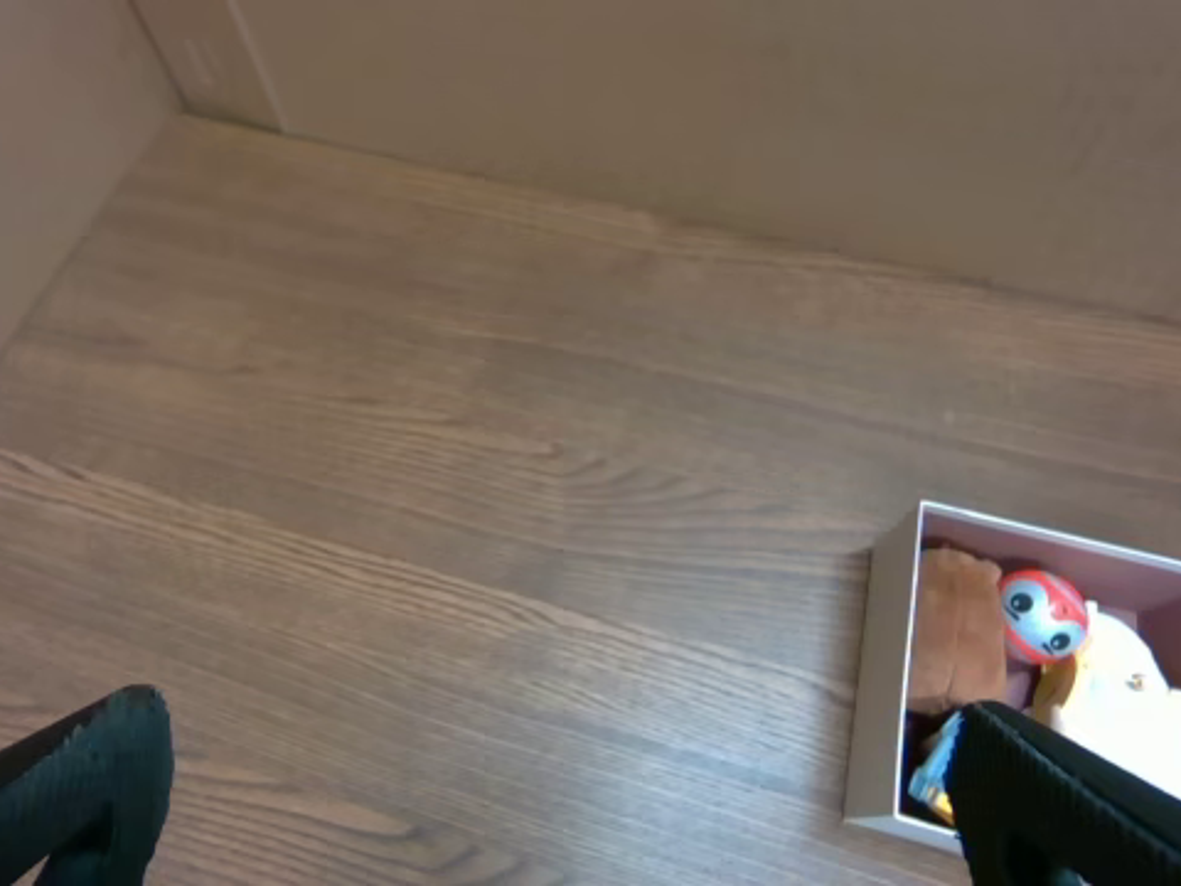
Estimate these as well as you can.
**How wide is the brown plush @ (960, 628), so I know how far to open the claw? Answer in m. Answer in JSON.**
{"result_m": 0.054}

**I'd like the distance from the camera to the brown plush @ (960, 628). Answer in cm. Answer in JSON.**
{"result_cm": 47.8}

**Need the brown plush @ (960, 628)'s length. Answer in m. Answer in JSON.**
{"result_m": 0.092}

